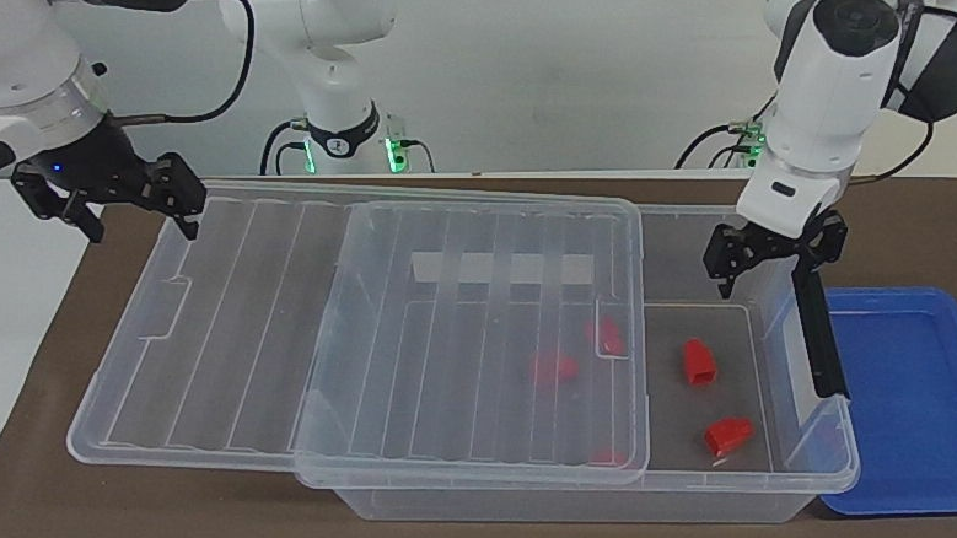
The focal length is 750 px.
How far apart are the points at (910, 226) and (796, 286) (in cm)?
42.2
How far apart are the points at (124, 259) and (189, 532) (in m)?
0.47
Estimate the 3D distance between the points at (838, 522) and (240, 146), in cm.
172.0
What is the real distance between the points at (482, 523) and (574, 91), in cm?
126.0
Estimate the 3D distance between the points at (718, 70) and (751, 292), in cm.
93.0
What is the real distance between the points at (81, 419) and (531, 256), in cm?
50.1
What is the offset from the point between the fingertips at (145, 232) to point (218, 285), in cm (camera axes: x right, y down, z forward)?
1.6, 4.7, 11.9
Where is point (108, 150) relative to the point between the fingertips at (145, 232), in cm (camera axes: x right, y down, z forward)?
4.3, -5.3, -12.8
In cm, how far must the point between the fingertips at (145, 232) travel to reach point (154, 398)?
17.3
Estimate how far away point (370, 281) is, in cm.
90.9
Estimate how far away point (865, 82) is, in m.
0.61
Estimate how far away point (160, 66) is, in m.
1.75
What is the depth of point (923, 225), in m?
1.20
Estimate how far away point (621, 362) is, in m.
0.83
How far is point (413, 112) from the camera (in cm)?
189.9
